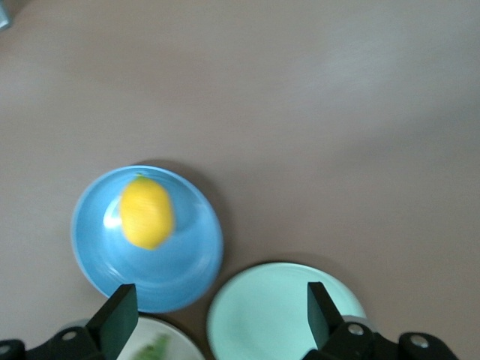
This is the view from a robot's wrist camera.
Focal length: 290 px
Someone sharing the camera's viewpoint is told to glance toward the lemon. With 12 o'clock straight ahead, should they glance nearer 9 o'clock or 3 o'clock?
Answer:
9 o'clock
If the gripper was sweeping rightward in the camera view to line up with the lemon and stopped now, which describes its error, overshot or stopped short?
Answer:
Overshot
